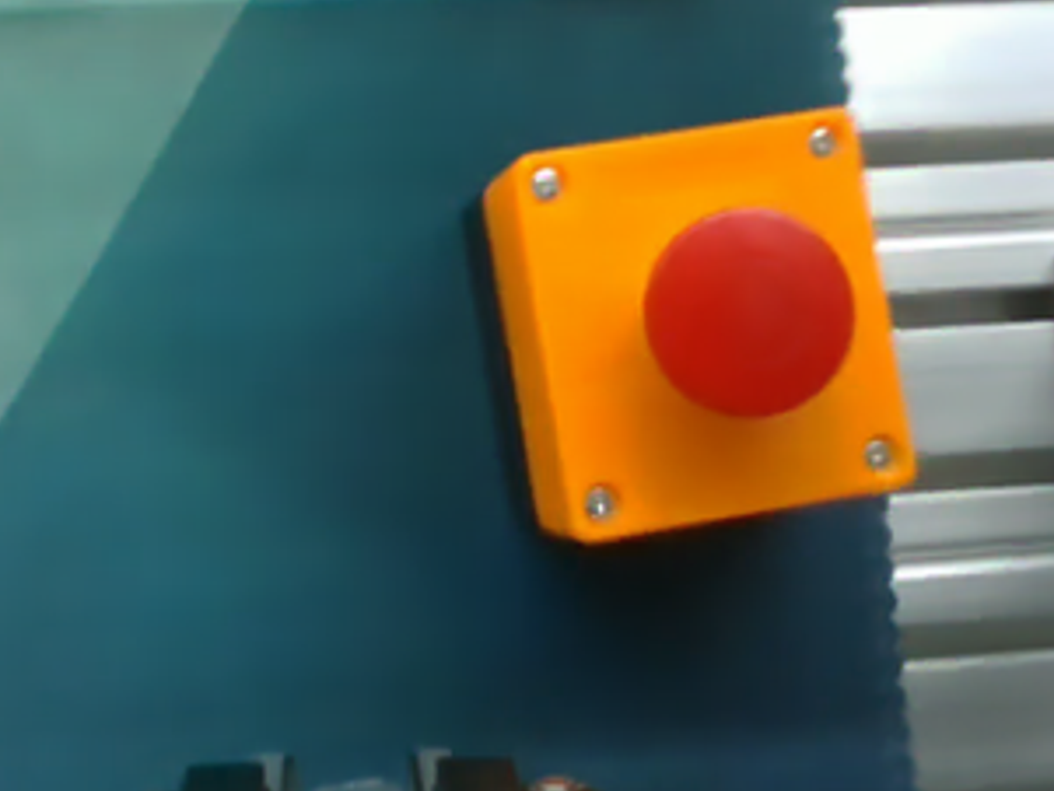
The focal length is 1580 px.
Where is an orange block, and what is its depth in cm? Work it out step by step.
Position in the image: (684, 239)
Edges: (663, 134), (730, 517)
Apparent size = √((730 - 663)² + (517 - 134)²) = 389 px
Physical size ≈ 7.7 cm
Distance = focal length · physical size / apparent size = 1580 · 7.7 / 389 = 31.3 cm
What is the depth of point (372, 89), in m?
0.375
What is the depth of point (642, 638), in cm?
37.4
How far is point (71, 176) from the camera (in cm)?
36.6
